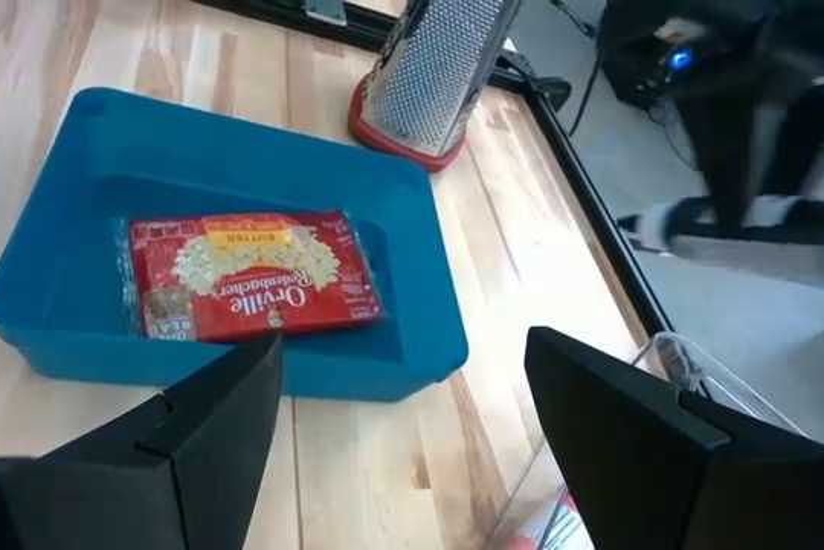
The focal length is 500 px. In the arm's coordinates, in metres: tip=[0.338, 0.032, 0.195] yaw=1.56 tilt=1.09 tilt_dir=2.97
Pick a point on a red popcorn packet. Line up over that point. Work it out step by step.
Red popcorn packet: pixel (235, 275)
Spot straight below the gripper: below the image
Offset right in the image: about -0.050 m
Offset up in the image: about 0.156 m
Image right, in the arm's axes = (cos(yaw), sin(yaw)) = (cos(1.56), sin(1.56)) = (0.011, 1.000)
Image up, in the arm's axes = (-sin(yaw), cos(yaw)) = (-1.000, 0.011)
Move = offset right * image right + offset up * image up = -0.050 * (0.011, 1.000) + 0.156 * (-1.000, 0.011) = (-0.157, -0.048) m
Goal = tip + move = (0.338, 0.032) + (-0.157, -0.048) = (0.181, -0.016) m
Length of the move = sqrt((-0.157)^2 + (-0.048)^2) = 0.164 m
Lined up before the move (within 0.02 m)? 0.164 >= 0.02, so no
